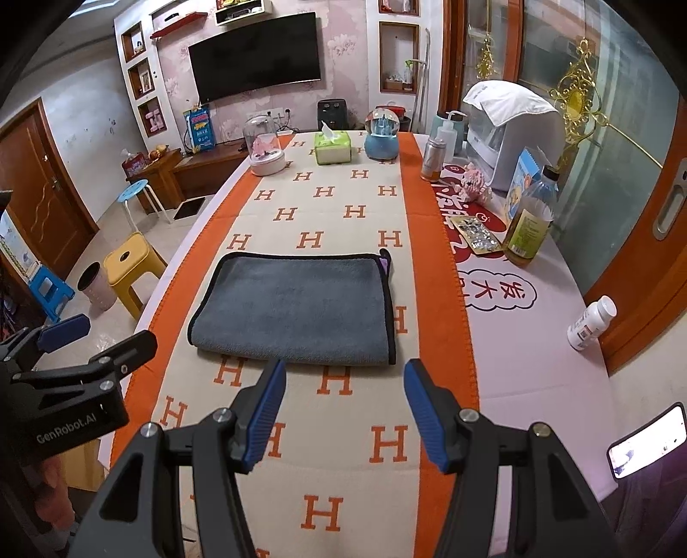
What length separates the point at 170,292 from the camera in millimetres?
426

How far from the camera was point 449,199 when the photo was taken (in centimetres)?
56.1

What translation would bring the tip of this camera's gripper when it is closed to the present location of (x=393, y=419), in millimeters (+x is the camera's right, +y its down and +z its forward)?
(56, 113, 160)

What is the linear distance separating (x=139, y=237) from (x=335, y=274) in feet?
4.276

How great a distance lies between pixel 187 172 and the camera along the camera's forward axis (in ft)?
6.133

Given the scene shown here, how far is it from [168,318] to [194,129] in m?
2.360

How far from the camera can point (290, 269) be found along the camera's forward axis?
42.9 cm

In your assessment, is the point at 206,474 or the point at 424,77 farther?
the point at 424,77

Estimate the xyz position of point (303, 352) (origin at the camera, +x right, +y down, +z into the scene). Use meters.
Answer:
(-0.052, 0.072, 0.323)

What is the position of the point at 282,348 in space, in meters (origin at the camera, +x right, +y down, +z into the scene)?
(-0.080, 0.069, 0.327)

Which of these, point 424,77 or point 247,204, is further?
point 424,77

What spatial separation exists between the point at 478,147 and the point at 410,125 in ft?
4.611

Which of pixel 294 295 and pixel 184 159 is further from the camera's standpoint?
pixel 184 159

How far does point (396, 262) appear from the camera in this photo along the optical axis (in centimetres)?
44.0

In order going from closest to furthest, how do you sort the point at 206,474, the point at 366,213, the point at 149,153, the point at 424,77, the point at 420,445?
the point at 206,474 → the point at 420,445 → the point at 366,213 → the point at 424,77 → the point at 149,153

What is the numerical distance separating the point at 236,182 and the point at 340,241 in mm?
417

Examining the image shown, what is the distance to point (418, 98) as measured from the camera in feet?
4.974

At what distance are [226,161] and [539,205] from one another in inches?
85.64

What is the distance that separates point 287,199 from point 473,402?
21.77 inches

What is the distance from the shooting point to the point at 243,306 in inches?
15.00

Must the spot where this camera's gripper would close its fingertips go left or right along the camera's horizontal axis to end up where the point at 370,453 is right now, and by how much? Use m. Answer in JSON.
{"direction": "right", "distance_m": 0.028}

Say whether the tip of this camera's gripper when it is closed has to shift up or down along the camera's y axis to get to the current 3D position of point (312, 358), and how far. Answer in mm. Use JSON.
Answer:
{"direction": "down", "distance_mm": 42}

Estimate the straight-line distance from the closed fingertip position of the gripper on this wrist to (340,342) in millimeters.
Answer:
203

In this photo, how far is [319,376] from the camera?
1.073 feet

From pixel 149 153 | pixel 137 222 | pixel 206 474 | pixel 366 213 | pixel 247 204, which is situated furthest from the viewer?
pixel 137 222

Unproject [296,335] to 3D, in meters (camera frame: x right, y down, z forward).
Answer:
(-0.066, 0.053, 0.345)

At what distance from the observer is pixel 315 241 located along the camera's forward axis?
483mm
